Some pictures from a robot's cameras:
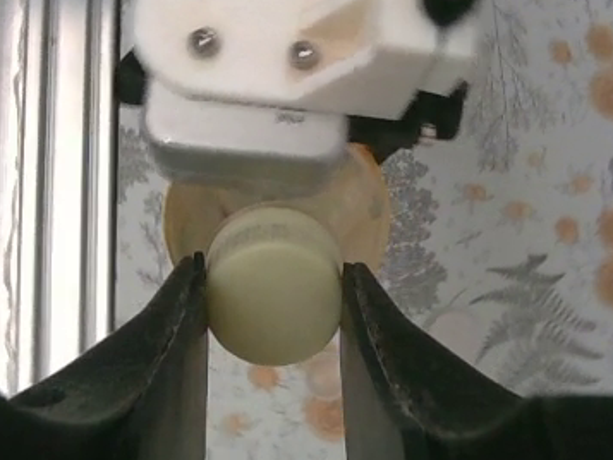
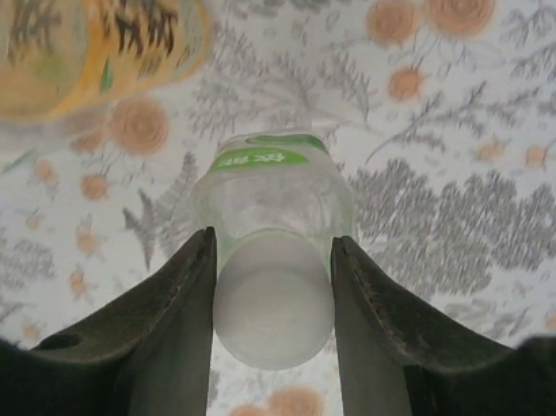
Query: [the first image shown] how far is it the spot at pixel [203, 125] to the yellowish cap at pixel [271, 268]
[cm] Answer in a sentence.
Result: As the crow flies, the spot at pixel [203, 125] to the yellowish cap at pixel [271, 268] is 3 cm.
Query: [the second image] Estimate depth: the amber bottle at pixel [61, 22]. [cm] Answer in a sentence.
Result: Along the camera's viewing axis, the amber bottle at pixel [61, 22] is 16 cm out.
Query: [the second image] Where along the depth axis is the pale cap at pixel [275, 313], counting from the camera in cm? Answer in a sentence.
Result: The distance between the camera and the pale cap at pixel [275, 313] comes out to 14 cm.
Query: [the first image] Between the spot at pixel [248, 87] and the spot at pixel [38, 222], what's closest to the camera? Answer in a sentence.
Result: Comparing the spot at pixel [248, 87] with the spot at pixel [38, 222], the nearer to the camera is the spot at pixel [248, 87].
